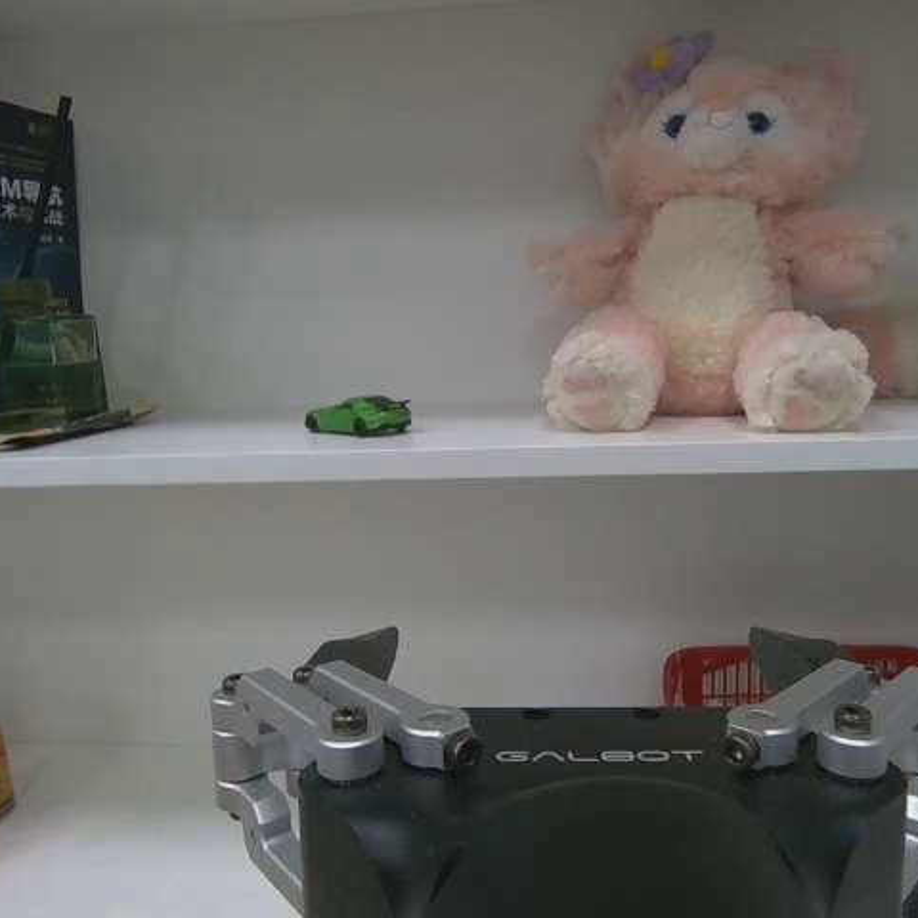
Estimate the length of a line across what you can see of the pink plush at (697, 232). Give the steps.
Physical size ≈ 20.5 cm
Edges: (590, 232), (896, 232)
Apparent size = 896 - 590 = 306 px
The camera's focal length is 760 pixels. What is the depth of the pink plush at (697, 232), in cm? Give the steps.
Depth = focal length · physical size / apparent size = 760 · 20.5 / 306 = 50.9 cm
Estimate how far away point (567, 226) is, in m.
0.63
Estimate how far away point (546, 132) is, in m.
0.62
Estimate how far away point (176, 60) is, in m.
0.63
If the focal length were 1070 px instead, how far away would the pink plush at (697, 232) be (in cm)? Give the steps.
Depth = focal length · physical size / apparent size = 1070 · 20.5 / 306 = 71.7 cm
